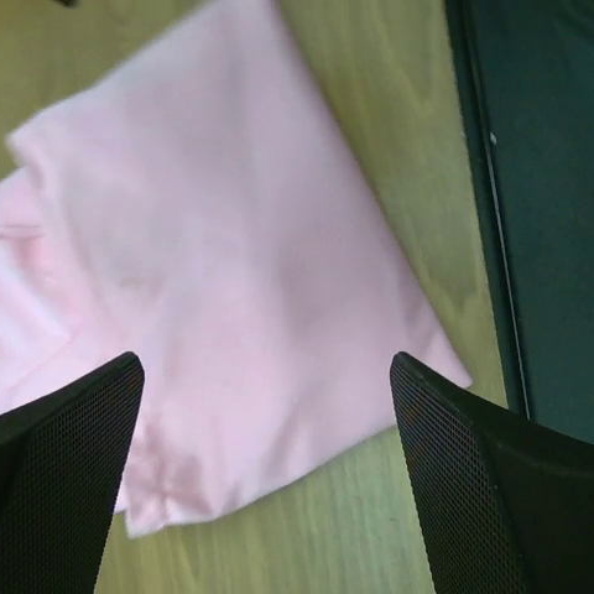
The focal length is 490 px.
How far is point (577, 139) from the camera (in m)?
0.235
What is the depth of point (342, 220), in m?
0.261
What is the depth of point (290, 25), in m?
0.284
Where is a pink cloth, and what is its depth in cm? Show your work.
Position in the image: (186, 219)
Endpoints: (32, 120), (235, 509)
Size in the image = √((235 - 32)² + (509 - 120)²) = 439 px
Physical size ≈ 27.8 cm
Depth = focal length × physical size / size in the image = 490 × 27.8 / 439 = 31.0 cm
